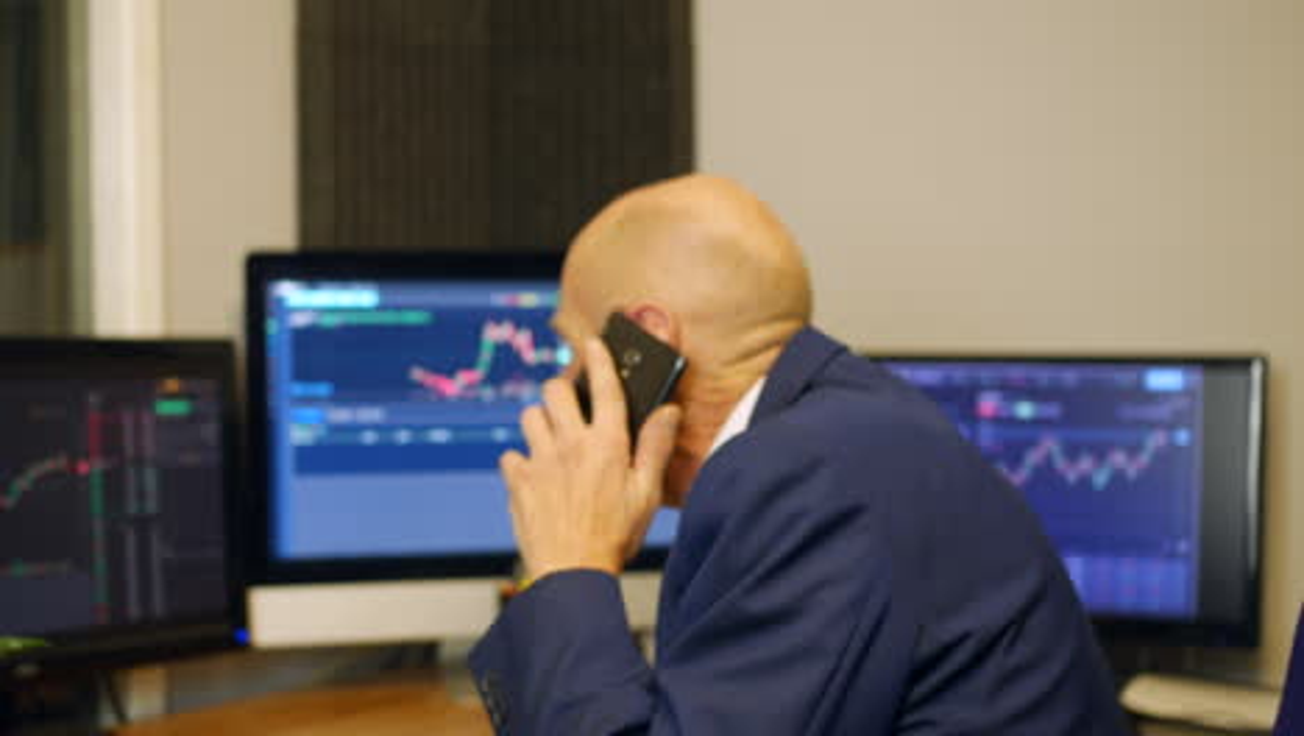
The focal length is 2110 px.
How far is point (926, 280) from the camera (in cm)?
278.3
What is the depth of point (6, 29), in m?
2.72
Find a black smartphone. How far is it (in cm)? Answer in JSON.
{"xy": [636, 369], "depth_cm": 183.9}
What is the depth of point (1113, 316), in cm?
266.6
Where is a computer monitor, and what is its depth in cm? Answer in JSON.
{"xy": [391, 439], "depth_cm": 249.1}
